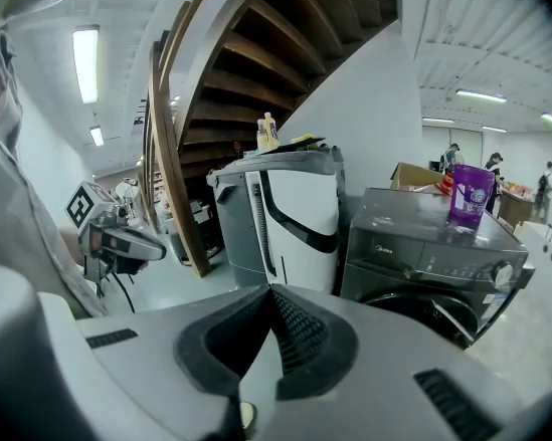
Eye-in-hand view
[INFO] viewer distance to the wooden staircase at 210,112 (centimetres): 101.8
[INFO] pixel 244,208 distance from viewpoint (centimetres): 73.5
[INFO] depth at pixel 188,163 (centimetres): 132.3
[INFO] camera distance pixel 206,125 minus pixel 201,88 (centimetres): 48.0
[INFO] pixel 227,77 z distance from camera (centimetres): 83.8
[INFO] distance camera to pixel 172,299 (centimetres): 119.6
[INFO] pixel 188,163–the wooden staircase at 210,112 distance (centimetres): 55.9
